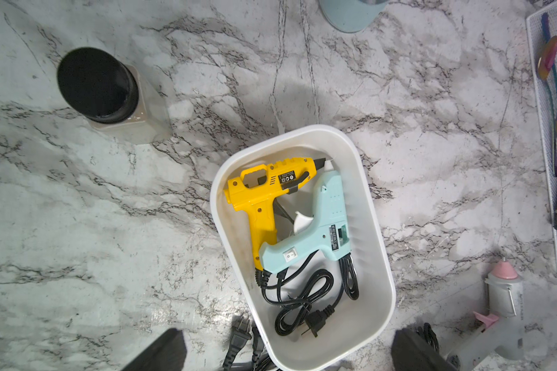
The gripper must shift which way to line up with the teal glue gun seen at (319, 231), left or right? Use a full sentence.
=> The teal glue gun seen at (319, 231) is positioned to the gripper's right.
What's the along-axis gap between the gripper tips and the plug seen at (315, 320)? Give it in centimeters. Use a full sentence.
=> The forward distance from the fingertips along the gripper's pointing direction to the plug seen at (315, 320) is 14.3 centimeters.
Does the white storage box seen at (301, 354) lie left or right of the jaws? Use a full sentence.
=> Horizontally, the white storage box seen at (301, 354) is offset from the gripper to the right.
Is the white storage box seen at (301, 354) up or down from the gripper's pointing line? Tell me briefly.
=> It's down.
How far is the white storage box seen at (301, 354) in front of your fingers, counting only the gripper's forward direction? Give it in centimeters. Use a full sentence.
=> Measured along the approach axis, the fingertips are short of the white storage box seen at (301, 354) by 10.6 centimeters.
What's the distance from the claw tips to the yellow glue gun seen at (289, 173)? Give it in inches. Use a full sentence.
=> The yellow glue gun seen at (289, 173) sits 6.8 inches from the gripper's fingertips.
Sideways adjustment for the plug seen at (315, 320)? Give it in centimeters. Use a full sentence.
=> Lining my fingers up with the plug seen at (315, 320) takes a sideways move of 3.9 centimeters right.
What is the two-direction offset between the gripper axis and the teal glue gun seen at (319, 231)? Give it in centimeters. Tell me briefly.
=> Go 3.9 centimeters right and 5.0 centimeters down.
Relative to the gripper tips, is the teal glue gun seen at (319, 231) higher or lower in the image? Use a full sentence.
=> The teal glue gun seen at (319, 231) is higher in the image.
